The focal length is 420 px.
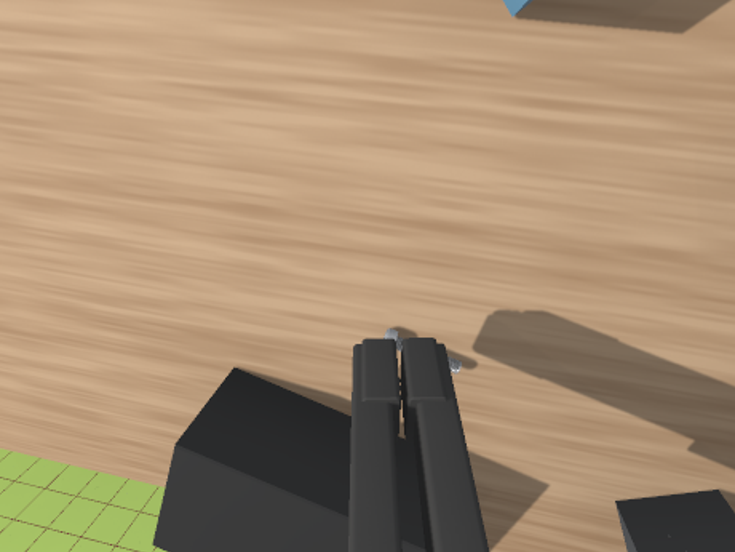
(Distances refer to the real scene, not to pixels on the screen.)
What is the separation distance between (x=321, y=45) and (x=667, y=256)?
0.139 m

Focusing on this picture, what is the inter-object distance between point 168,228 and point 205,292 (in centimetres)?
3.1

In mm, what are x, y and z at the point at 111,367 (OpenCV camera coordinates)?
(-133, 47, 211)

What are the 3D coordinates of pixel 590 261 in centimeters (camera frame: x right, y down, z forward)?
(8.0, -0.5, 15.4)

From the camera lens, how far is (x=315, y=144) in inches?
6.02

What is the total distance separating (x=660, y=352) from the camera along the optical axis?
163mm

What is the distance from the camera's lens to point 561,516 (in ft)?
0.663

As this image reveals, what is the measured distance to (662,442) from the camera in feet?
0.583

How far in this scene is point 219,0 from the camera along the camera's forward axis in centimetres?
14.0

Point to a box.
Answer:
(275,495)

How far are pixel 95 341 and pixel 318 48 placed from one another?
17.5 centimetres

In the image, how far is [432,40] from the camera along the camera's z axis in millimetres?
135

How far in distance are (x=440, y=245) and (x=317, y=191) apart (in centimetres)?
5.1

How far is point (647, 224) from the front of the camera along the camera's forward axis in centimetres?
14.6

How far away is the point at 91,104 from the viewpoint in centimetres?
16.0
